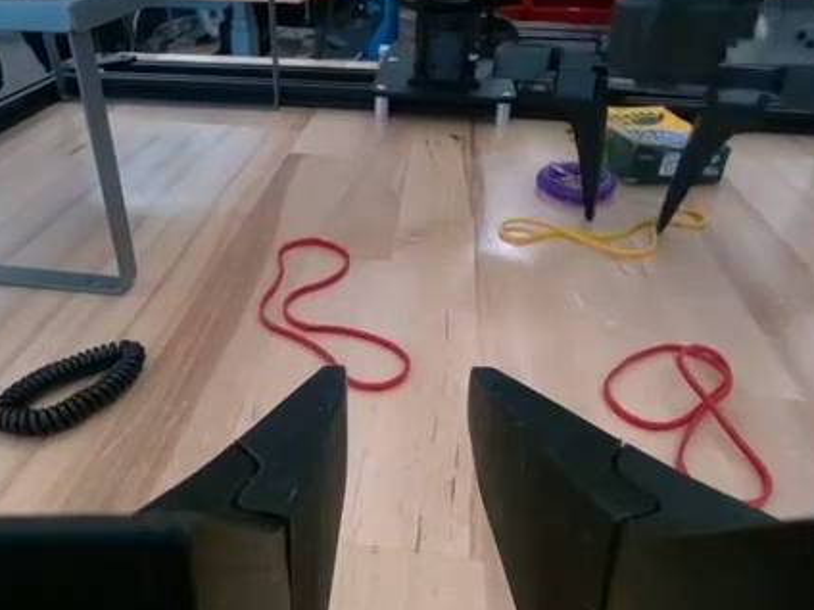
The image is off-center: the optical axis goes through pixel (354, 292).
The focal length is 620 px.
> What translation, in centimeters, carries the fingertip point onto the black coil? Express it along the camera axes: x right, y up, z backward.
-11.1, -1.0, -15.2
